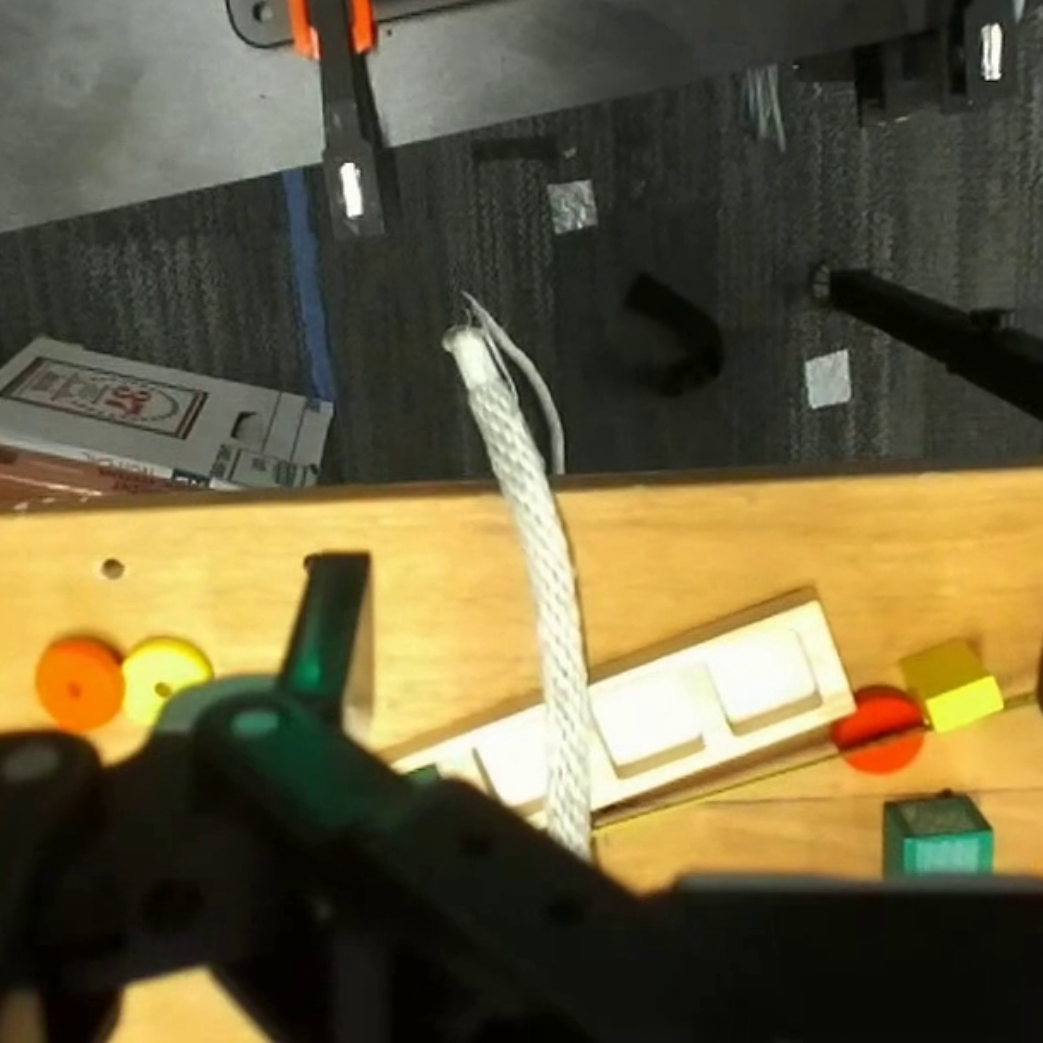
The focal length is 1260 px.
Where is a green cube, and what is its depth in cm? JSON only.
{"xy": [934, 825], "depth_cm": 51.5}
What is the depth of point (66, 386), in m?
1.306
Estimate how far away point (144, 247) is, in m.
1.378
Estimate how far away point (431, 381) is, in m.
1.426
